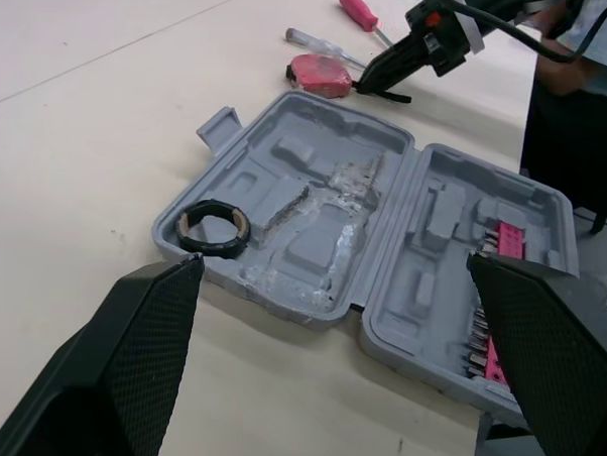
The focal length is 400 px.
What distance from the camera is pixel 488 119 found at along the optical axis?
16.03 inches

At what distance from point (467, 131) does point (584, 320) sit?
1.172ft

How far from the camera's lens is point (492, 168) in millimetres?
313

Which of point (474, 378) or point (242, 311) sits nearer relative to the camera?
point (474, 378)

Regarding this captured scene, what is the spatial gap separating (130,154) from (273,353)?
0.183m

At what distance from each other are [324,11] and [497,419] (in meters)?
0.526

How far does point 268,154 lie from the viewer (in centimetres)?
29.7

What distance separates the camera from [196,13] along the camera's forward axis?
0.470 metres

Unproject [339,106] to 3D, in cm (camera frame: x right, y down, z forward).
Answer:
(3.0, -10.3, 33.8)

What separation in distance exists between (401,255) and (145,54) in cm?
31.9

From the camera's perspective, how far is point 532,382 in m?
0.074

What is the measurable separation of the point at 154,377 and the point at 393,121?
0.348 meters

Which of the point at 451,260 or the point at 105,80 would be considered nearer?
the point at 451,260

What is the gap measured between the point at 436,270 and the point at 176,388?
197 millimetres

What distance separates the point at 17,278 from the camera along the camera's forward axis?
8.39 inches

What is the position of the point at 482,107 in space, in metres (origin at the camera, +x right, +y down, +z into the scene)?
(0.193, -0.130, 0.426)

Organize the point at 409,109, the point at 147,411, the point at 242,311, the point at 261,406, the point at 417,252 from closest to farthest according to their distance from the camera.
the point at 147,411, the point at 261,406, the point at 242,311, the point at 417,252, the point at 409,109

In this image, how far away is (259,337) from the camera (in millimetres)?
208

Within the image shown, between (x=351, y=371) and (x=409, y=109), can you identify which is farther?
(x=409, y=109)

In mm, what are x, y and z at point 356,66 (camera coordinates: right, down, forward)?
(59, -180, 442)

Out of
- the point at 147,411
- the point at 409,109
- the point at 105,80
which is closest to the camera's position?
the point at 147,411

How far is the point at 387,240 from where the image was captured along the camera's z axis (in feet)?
0.813

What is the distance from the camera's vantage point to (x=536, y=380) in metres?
0.073
